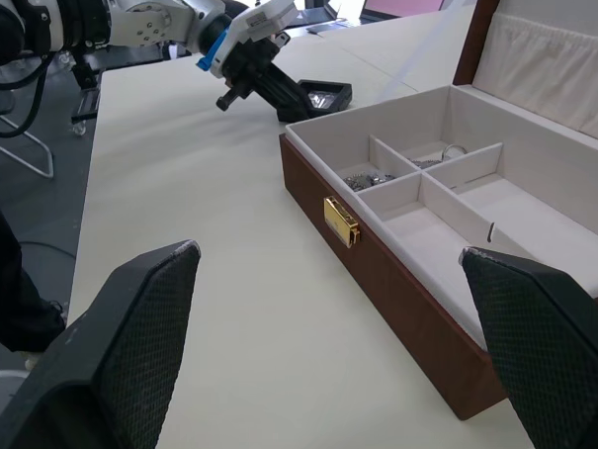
Which is the far one, the point at x=557, y=423 or the point at x=60, y=17? Answer in a sentence.
The point at x=60, y=17, it's more distant.

How far do you reckon the point at x=114, y=37 is from the point at x=205, y=18? Tell me briefly.
Around 8.9 centimetres.

How far is the point at x=471, y=57 from where the picture was taken? Tell me briefly.
33.8 centimetres, roughly.

Let me know the depth of the point at x=114, y=37. Answer in a sentence.
That's 36.4 centimetres.

Of the point at x=135, y=15 and the point at x=329, y=204, which lies nearer to the camera? Answer in a sentence.
The point at x=329, y=204 is nearer.

